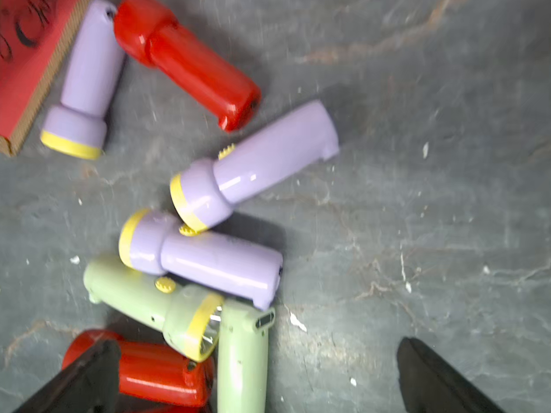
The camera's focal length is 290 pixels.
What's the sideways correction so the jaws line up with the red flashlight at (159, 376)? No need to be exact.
left: 3 inches

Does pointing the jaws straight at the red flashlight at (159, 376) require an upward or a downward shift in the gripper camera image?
down

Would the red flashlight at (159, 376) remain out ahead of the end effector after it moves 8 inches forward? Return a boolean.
false

